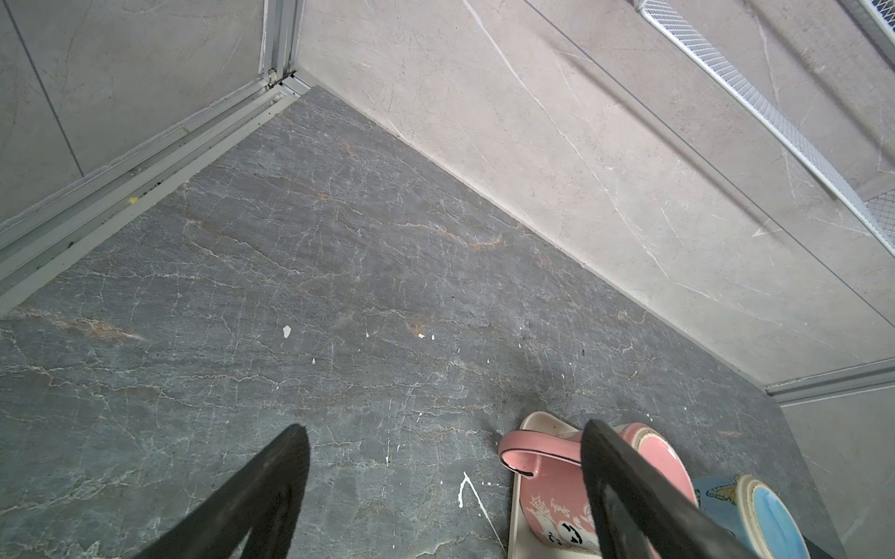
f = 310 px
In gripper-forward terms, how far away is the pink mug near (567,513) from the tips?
Depth-wise, along the approach, the pink mug near (567,513) lies in front of the fingers by 8.1 cm.
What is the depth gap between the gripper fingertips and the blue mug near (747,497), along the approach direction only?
Depth-wise, along the approach, the blue mug near (747,497) lies in front of the fingers by 6.5 cm.
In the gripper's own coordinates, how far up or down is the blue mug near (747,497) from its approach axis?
For the arm to point straight at the blue mug near (747,497), its up/down shift in the gripper's own frame is 14.9 cm down.
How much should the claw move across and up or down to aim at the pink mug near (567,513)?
To face the pink mug near (567,513) head-on, the hand should translate 9.9 cm right and 19.7 cm down.
